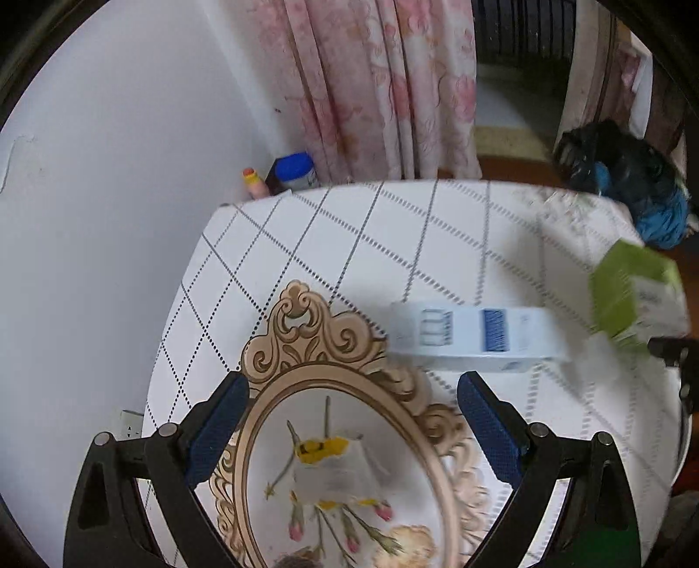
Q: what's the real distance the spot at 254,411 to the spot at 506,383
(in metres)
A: Approx. 0.192 metres
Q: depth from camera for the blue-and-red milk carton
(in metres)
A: I can't find the blue-and-red milk carton in this picture.
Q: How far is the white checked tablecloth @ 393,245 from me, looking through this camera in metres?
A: Approx. 0.235 metres
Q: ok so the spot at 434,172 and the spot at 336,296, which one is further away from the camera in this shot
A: The spot at 434,172
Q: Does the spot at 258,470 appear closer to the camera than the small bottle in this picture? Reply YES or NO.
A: YES
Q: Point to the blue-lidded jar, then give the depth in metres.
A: 295,171, 0.808 metres
